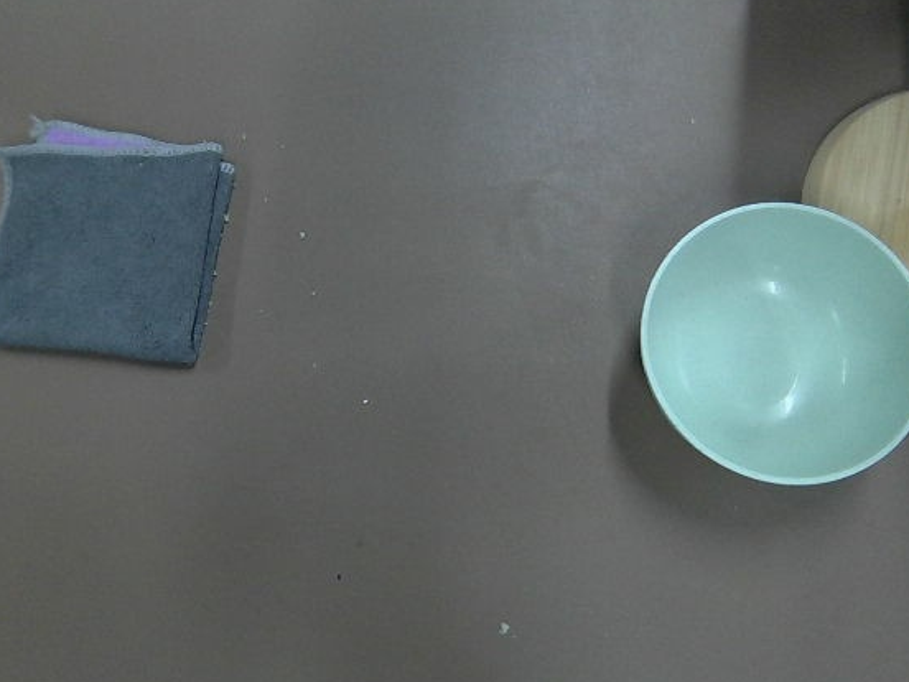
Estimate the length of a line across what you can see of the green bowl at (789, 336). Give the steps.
True span ≈ 13.3 cm
Edges: (787, 205), (787, 483)
Apparent span = 483 − 205 = 278 px
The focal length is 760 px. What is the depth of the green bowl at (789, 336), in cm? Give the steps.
Depth = focal length × true span ÷ apparent span = 760 × 13.3 ÷ 278 = 36.4 cm
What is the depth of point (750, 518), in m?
0.40
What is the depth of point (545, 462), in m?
0.40
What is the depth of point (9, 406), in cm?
41.8
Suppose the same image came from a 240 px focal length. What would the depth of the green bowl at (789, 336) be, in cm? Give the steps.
Depth = focal length × true span ÷ apparent span = 240 × 13.3 ÷ 278 = 11.5 cm
